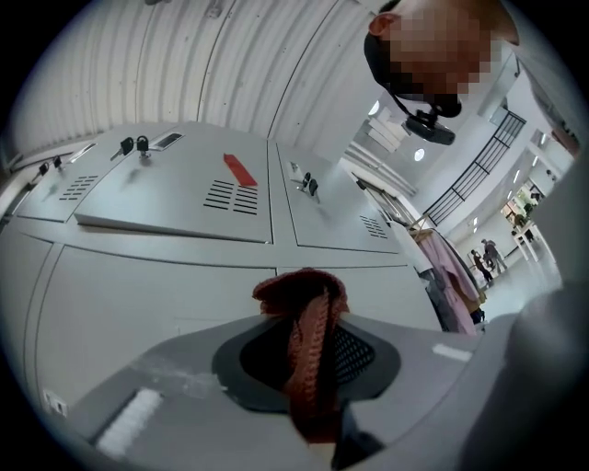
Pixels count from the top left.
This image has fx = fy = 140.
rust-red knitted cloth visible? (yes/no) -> yes
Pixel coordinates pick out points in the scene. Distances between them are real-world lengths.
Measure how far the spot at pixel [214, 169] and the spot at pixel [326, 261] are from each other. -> 257 millimeters
